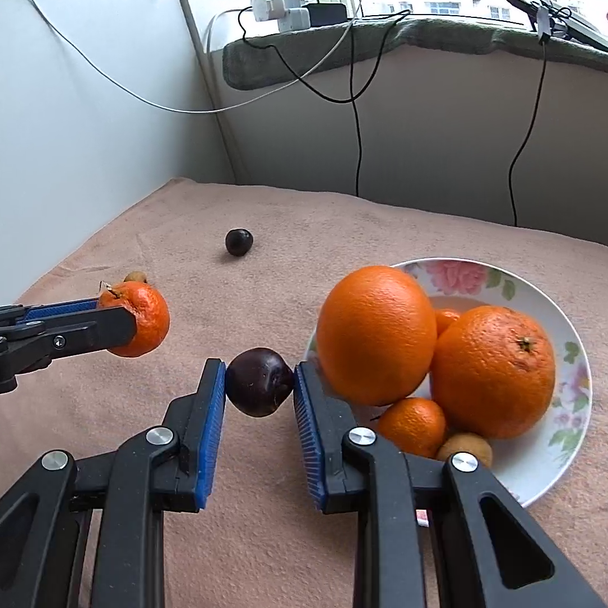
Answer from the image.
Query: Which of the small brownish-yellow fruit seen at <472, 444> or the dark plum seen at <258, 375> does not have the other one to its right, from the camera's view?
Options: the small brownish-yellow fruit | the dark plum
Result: the small brownish-yellow fruit
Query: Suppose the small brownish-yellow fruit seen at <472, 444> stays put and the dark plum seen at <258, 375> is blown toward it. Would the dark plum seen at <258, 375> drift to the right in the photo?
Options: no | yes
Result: yes
